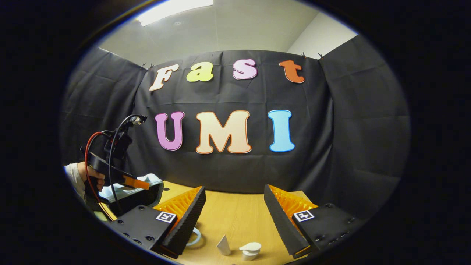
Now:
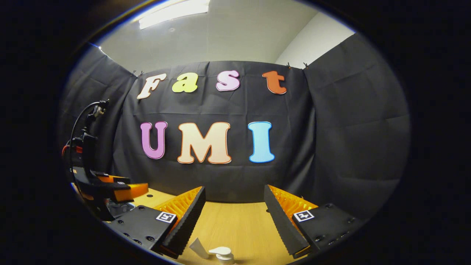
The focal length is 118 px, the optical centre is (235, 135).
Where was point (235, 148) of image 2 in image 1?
[255, 137]
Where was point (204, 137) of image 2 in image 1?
[223, 126]
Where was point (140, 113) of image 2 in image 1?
[154, 105]
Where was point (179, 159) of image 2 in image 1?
[198, 149]
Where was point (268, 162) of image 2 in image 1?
[288, 152]
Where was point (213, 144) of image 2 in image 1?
[232, 133]
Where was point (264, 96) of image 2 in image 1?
[283, 84]
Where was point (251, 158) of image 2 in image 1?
[271, 147]
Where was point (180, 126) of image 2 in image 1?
[198, 116]
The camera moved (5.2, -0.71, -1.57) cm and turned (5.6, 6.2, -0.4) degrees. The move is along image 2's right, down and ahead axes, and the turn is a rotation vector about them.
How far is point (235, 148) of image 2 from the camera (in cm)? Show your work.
In image 1: (255, 137)
Lens distortion: small
Corrected for the turn = (255, 137) rotated by (-5.6, -6.2, 0.4) degrees = (242, 149)
Disparity in x = 242 − 235 = 7 px, too small to triangulate
Depth by eye ≈ 81.2 cm
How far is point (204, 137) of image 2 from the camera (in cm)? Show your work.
In image 1: (223, 126)
Lens distortion: small
Corrected for the turn = (223, 126) rotated by (-5.6, -6.2, 0.4) degrees = (210, 137)
Disparity in x = 210 − 204 = 6 px, too small to triangulate
Depth by eye ≈ 81.5 cm
